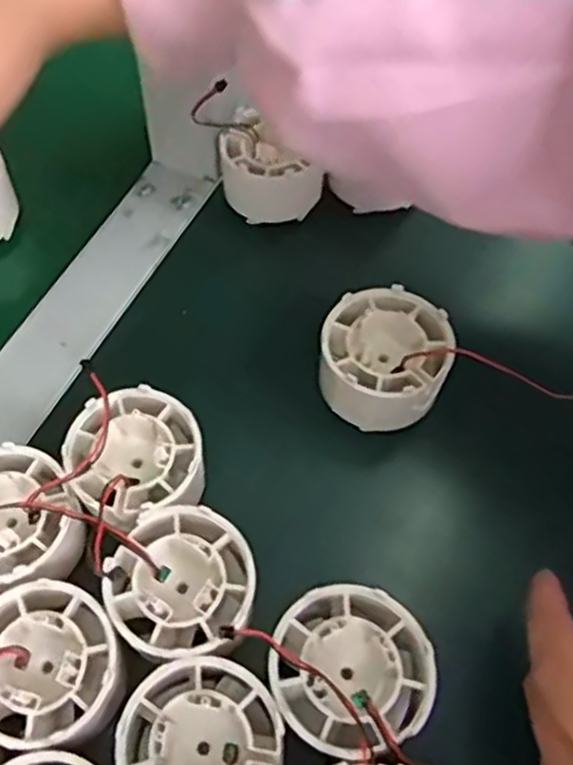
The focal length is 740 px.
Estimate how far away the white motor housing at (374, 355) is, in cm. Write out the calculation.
Edge pixels: (387, 286), (387, 432)
Real size ~ 6.1 cm
Size in pixels = 432 - 286 = 146 px
Distance from the camera = focal length * real size / size in pixels = 740 * 6.1 / 146 = 30.9 cm
